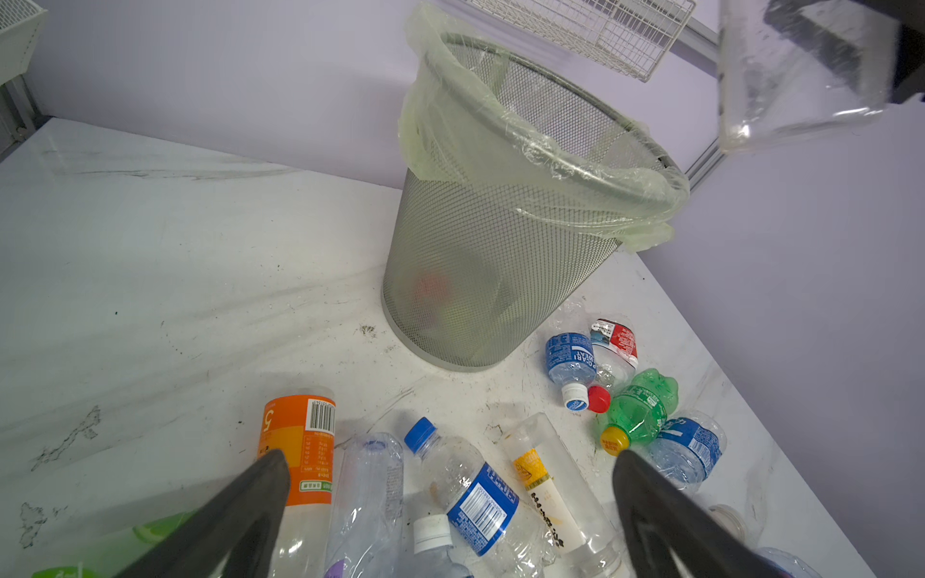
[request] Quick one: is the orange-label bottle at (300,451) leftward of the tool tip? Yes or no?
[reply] Yes.
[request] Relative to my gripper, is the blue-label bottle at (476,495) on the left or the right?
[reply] Right.
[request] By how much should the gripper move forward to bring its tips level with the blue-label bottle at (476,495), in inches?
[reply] Around 4 in.
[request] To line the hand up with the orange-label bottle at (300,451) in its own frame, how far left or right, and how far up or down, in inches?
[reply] 5 in to the left, 5 in down.
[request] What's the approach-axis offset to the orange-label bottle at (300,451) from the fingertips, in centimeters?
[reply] Around 11 cm.
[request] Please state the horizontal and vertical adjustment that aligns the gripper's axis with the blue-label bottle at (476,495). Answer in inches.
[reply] 1 in to the right, 8 in down.
